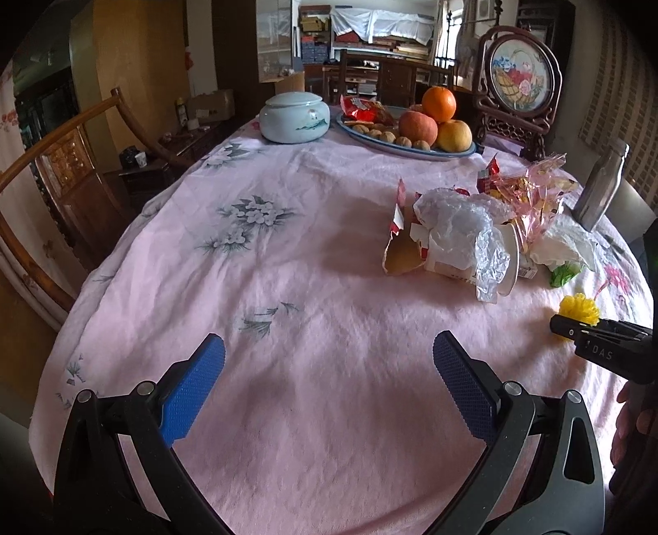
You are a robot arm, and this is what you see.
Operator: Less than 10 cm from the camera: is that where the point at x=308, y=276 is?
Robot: No.
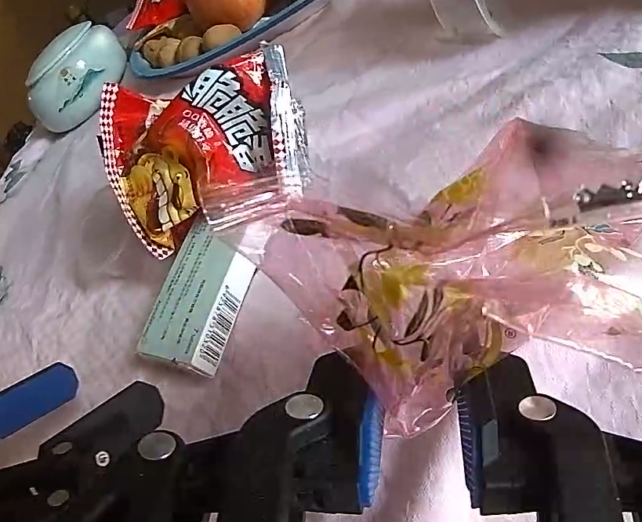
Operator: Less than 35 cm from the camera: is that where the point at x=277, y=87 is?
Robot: Yes.
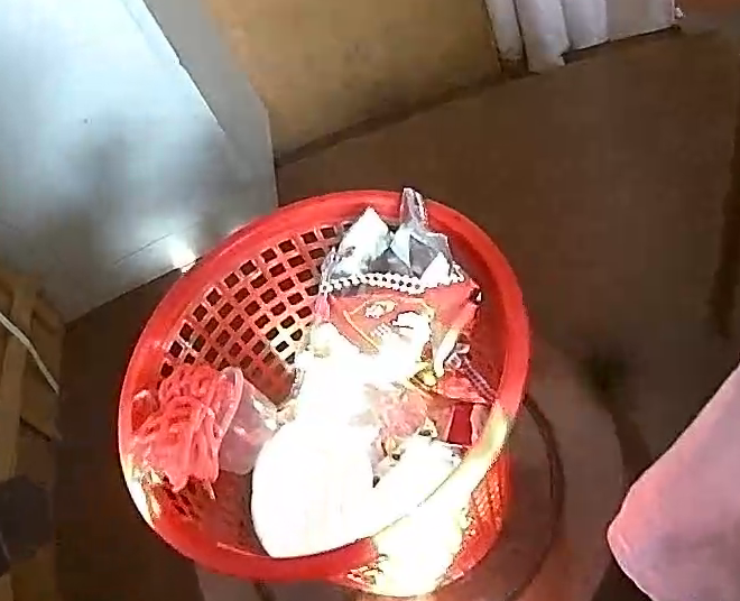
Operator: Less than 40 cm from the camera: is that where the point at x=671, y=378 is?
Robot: No.
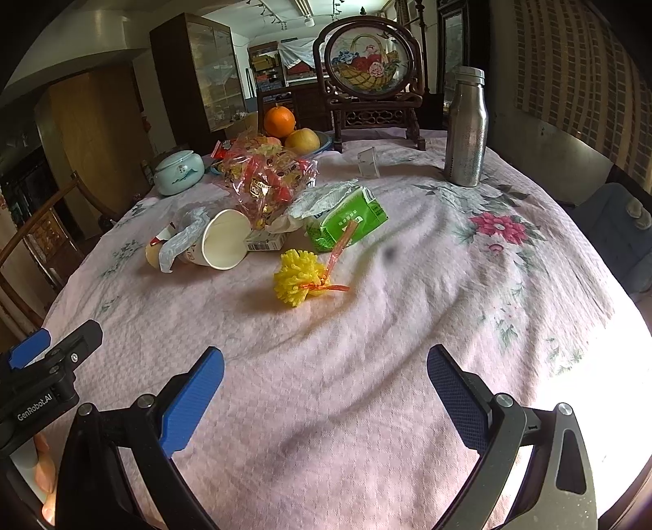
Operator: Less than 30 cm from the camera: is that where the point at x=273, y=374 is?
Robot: Yes.
